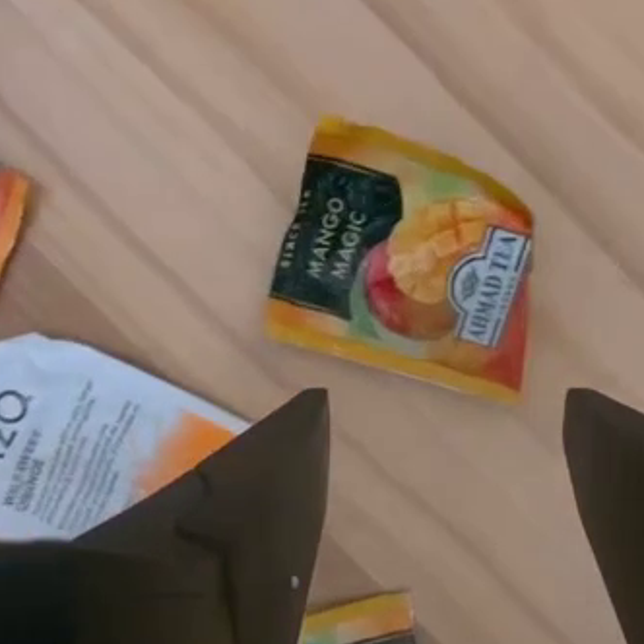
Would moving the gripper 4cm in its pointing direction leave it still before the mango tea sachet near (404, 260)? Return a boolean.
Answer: true
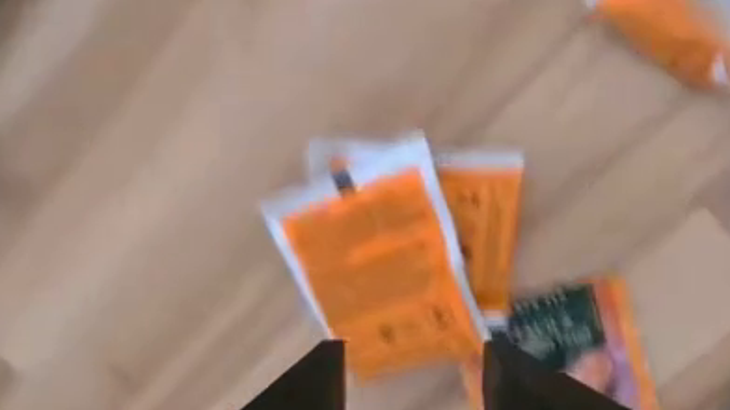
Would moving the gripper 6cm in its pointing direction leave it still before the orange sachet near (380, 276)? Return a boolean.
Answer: true
